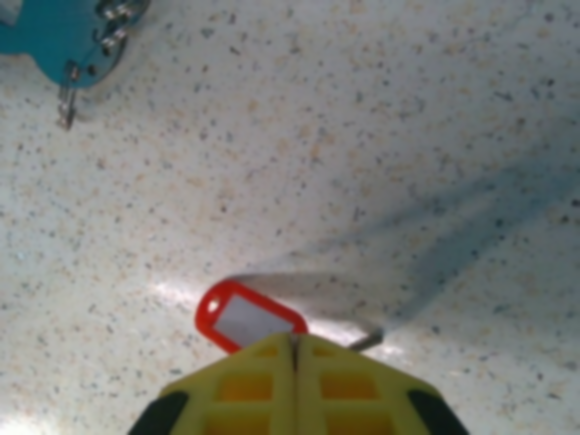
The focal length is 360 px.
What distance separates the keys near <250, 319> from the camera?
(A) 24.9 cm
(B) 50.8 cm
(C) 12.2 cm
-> (C) 12.2 cm
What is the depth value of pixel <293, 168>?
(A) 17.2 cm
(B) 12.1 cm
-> (B) 12.1 cm
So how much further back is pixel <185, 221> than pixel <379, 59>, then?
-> 2.4 cm
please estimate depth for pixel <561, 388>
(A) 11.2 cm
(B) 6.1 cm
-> (A) 11.2 cm
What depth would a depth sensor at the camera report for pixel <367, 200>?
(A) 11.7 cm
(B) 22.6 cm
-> (A) 11.7 cm
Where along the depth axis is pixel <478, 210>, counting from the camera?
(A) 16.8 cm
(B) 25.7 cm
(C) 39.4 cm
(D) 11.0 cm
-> (D) 11.0 cm
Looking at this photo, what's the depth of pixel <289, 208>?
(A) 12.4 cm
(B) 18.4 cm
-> (A) 12.4 cm
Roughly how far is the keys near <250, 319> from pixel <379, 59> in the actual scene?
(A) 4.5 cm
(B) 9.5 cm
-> (B) 9.5 cm
